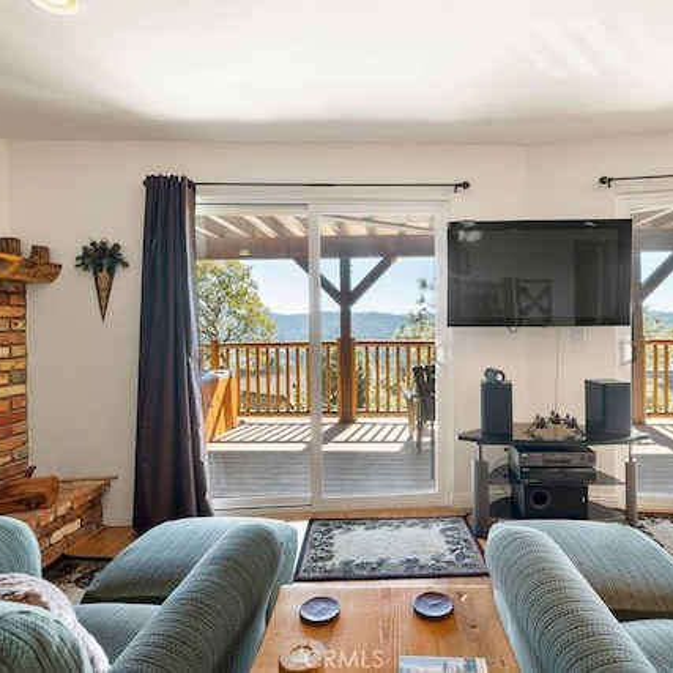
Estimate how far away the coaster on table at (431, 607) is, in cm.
123.4
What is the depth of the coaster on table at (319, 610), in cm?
122.1
